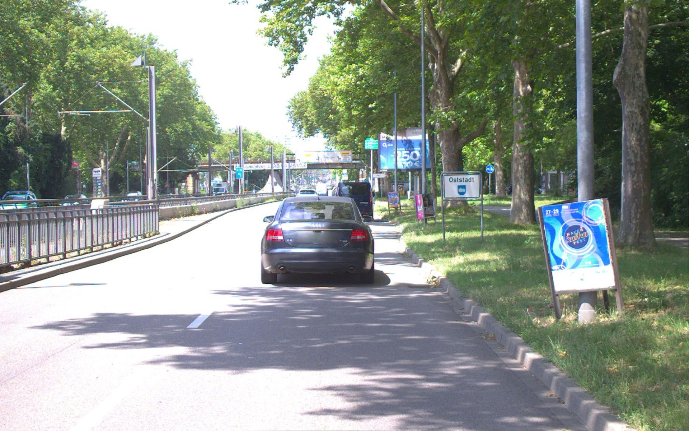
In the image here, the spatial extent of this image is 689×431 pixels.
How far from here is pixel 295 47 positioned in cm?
5236

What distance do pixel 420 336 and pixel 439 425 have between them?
467 centimetres

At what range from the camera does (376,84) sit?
7199 centimetres

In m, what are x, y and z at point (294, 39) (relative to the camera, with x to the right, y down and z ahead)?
(-2.05, -7.25, 52.34)

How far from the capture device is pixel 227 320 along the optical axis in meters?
13.7

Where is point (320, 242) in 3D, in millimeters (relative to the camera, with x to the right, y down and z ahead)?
(-326, 471, 18608)

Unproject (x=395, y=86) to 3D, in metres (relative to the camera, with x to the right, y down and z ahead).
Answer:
(3.09, -7.23, 71.57)

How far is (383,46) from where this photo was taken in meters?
74.0

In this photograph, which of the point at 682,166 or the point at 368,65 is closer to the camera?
the point at 682,166

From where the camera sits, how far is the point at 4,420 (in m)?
7.76

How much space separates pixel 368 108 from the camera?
7493cm

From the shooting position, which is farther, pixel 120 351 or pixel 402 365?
pixel 120 351

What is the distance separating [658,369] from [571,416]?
95cm

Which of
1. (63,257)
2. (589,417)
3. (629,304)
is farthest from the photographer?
(63,257)

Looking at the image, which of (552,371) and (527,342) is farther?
(527,342)

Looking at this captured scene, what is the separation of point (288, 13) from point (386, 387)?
146 feet

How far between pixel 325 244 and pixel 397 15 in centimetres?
4319

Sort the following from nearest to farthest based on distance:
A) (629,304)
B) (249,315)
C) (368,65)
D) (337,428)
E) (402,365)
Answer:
(337,428)
(402,365)
(629,304)
(249,315)
(368,65)

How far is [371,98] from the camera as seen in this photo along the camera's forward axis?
71497mm

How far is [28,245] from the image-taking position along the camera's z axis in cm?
2108

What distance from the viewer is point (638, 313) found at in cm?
1179

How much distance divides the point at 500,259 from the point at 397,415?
12.9 meters

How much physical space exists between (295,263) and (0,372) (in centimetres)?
908
